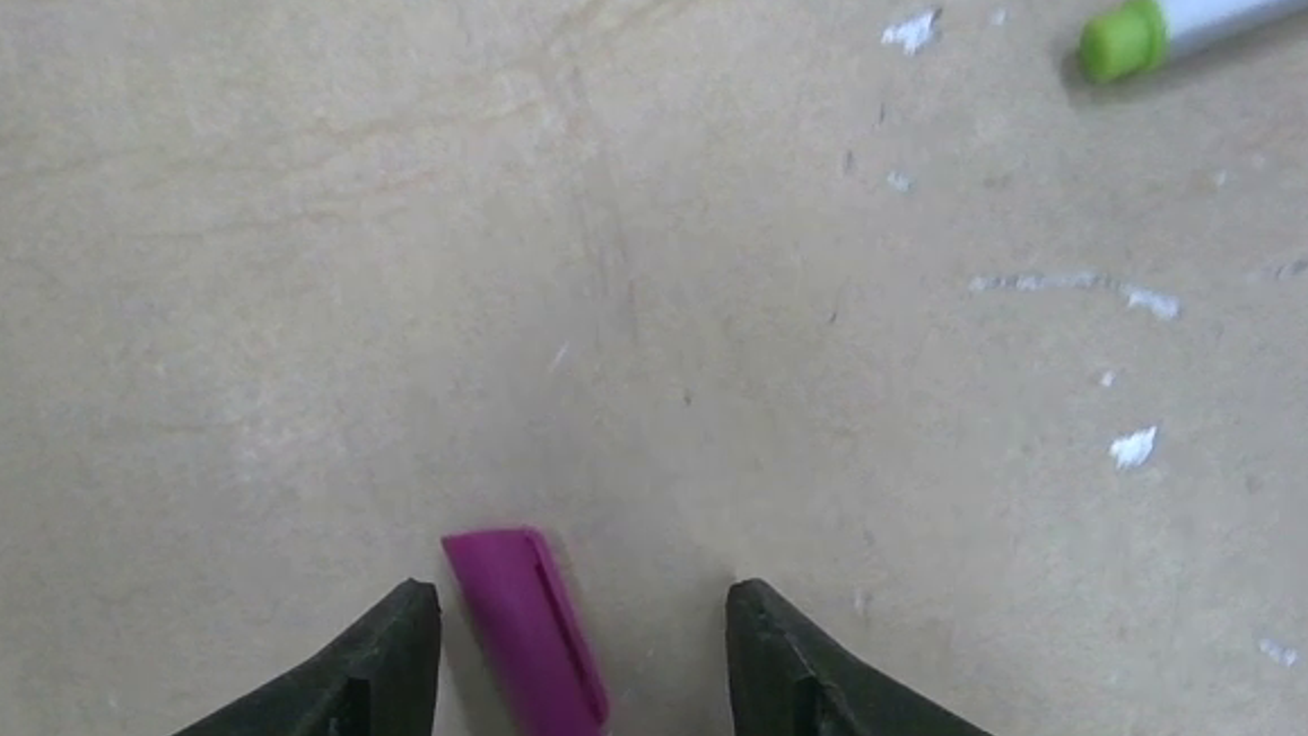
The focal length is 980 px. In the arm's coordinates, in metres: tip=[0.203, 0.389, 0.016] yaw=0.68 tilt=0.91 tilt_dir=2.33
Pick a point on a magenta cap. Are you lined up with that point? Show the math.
Magenta cap: at (522, 615)
Where the gripper would land, going straight down: (586, 599)
Gap right in the picture ≈ -0.009 m
Gap up in the picture ≈ -0.002 m
Picture right, in the arm's axes = (cos(yaw), sin(yaw)) = (cos(0.68), sin(0.68)) = (0.778, 0.629)
Picture up, in the arm's axes = (-sin(yaw), cos(yaw)) = (-0.629, 0.778)
Move = gap right * picture right + gap up * picture up = -0.009 * (0.778, 0.629) + (-0.002) * (-0.629, 0.778) = (-0.006, -0.007) m
New position = tip + move = (0.203, 0.389) + (-0.006, -0.007) = (0.197, 0.382) m
Length of the move = sqrt((-0.006)^2 + (-0.007)^2) = 0.009 m
Lined up (within 0.02 m)? 0.009 < 0.02, so yes
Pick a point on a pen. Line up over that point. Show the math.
Pen: at (1141, 34)
Where the gripper would land, going straight down: (586, 599)
Gap right in the picture ≈ 0.080 m
Gap up in the picture ≈ 0.080 m
Picture right, in the arm's axes = (cos(yaw), sin(yaw)) = (cos(0.68), sin(0.68)) = (0.778, 0.629)
Picture up, in the arm's axes = (-sin(yaw), cos(yaw)) = (-0.629, 0.778)
Move = gap right * picture right + gap up * picture up = 0.080 * (0.778, 0.629) + 0.080 * (-0.629, 0.778) = (0.012, 0.113) m
New position = tip + move = (0.203, 0.389) + (0.012, 0.113) = (0.215, 0.502) m
Length of the move = sqrt(0.012^2 + 0.113^2) = 0.114 m
Lined up to begin with (within 0.02 m)? 0.114 >= 0.02, so no
